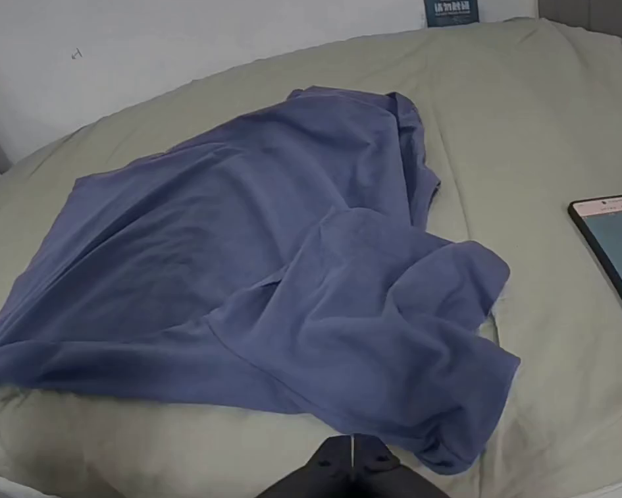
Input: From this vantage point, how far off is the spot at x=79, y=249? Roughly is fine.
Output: 0.43 m.
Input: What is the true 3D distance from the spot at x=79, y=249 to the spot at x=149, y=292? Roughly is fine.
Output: 0.17 m.
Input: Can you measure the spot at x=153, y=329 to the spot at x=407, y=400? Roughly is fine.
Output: 0.23 m.
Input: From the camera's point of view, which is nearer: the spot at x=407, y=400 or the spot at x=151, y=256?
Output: The spot at x=407, y=400.
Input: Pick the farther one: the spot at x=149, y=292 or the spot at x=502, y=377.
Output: The spot at x=149, y=292.
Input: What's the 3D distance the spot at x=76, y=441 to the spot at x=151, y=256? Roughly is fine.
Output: 0.21 m.
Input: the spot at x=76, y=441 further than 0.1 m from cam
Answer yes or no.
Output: Yes.
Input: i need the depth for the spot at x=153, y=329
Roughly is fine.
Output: 0.31 m.
